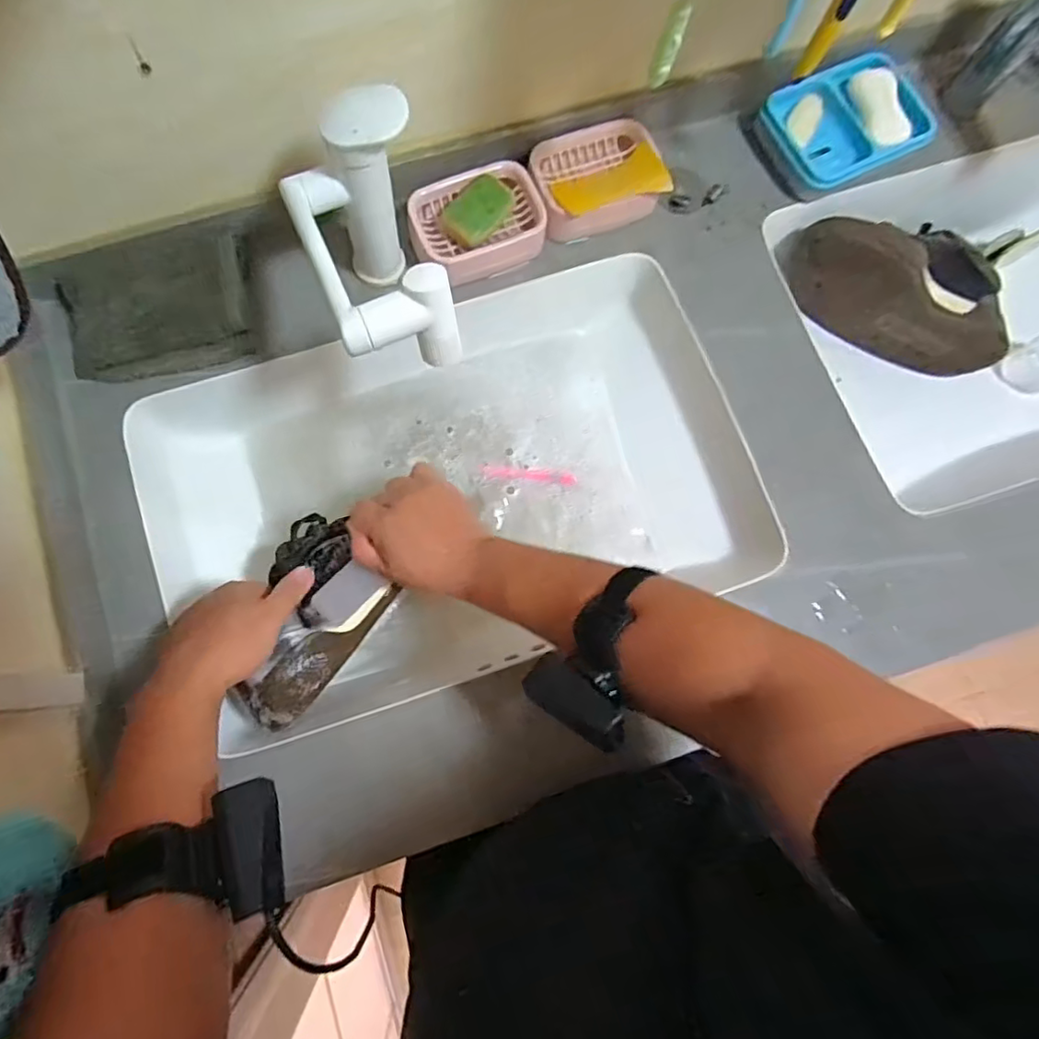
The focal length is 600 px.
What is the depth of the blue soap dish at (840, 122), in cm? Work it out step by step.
Opposite edges: (766, 155), (915, 85)
Real size ≈ 17.0 cm
Size in pixels = √((915 − 766)² + (155 − 85)²) = 165 px
Depth = focal length × real size ÷ size in pixels = 600 × 17.0 ÷ 165 = 61.8 cm
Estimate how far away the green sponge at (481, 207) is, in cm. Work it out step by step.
Opposite edges: (451, 240), (507, 184)
Real size ≈ 7.5 cm
Size in pixels = √((507 − 451)² + (240 − 184)²) = 79 px
Depth = focal length × real size ÷ size in pixels = 600 × 7.5 ÷ 79 = 57.0 cm
